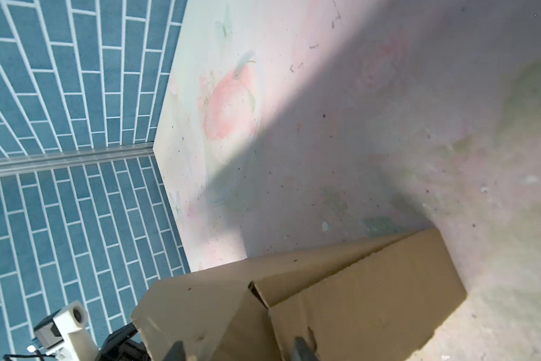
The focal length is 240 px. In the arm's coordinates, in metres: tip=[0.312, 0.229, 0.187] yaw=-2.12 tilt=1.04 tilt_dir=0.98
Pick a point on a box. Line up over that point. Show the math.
Box: pixel (364, 296)
Where the gripper would land: (233, 351)
Gap right in the image ≈ 0.008 m
Gap up in the image ≈ -0.003 m
Image right, in the arm's axes = (cos(yaw), sin(yaw)) = (cos(-2.12), sin(-2.12)) = (-0.522, -0.853)
Image up, in the arm's axes = (-sin(yaw), cos(yaw)) = (0.853, -0.522)
Move = gap right × image right + gap up × image up = 0.008 × (-0.522, -0.853) + (-0.003) × (0.853, -0.522) = (-0.007, -0.005) m
Target = tip + move = (0.312, 0.229) + (-0.007, -0.005) = (0.305, 0.224) m
Length of the move = √((-0.007)² + (-0.005)²) = 0.009 m
Lined up already (within 0.02 m)? 0.009 < 0.02, so yes
